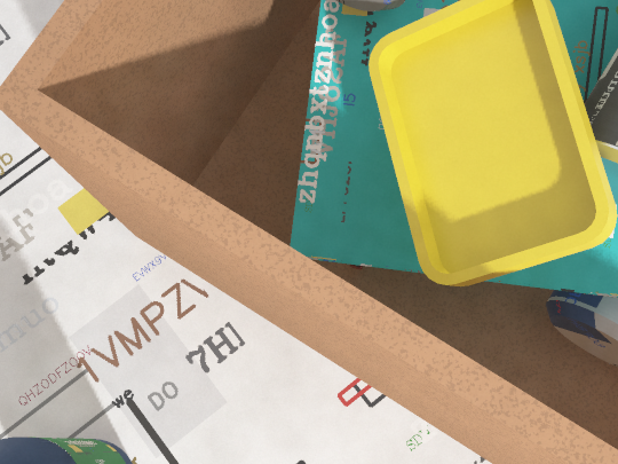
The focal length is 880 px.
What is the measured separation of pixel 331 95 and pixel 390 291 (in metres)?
0.139

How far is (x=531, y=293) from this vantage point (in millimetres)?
521

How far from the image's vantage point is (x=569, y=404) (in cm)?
50.4

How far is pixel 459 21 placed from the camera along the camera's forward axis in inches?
15.24

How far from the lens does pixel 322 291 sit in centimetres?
30.8

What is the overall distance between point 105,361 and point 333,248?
0.176 metres

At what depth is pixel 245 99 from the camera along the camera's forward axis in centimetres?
54.8

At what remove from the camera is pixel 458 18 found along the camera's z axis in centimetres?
38.4

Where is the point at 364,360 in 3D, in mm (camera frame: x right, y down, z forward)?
(25, 57, 389)

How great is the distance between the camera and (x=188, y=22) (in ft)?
1.368

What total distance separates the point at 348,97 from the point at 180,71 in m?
0.085

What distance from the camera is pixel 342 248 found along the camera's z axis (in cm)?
43.7

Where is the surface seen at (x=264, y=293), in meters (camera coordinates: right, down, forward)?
(-0.019, 0.027, 0.383)
